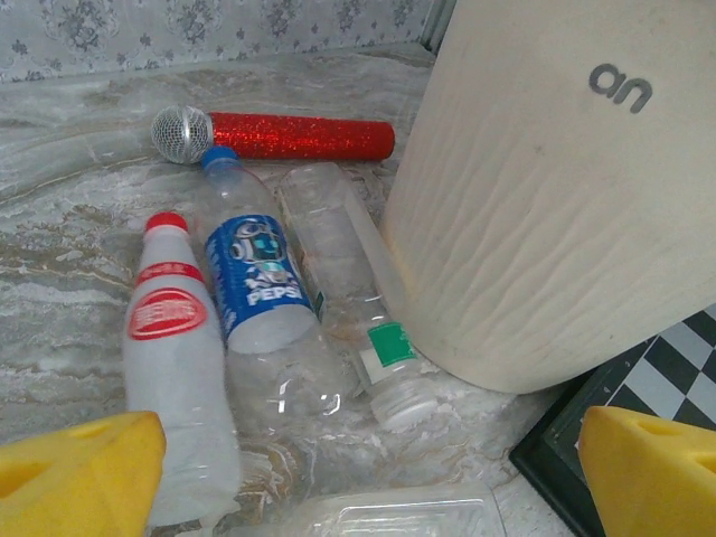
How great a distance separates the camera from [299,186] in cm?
37.8

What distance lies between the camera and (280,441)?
0.27m

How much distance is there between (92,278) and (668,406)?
1.416ft

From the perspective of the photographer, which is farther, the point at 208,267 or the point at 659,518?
the point at 208,267

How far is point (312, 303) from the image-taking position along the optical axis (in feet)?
0.98

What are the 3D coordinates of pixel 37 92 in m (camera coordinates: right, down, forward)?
(-0.302, -0.164, 0.402)

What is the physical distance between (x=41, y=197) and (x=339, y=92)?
35.1cm

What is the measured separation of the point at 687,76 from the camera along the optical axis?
14.6 cm

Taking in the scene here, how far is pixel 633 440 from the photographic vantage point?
7.5cm

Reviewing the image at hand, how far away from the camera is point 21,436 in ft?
0.78

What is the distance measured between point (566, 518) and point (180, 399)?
25.5 centimetres

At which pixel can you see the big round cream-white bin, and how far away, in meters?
(536,200), 0.203 meters

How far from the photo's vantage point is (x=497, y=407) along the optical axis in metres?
0.33

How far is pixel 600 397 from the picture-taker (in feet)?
1.03

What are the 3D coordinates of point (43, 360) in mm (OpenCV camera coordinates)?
(-194, 56, 263)

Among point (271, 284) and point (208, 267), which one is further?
point (208, 267)

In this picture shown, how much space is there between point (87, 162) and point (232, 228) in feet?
0.56

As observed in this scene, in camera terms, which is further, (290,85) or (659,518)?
(290,85)
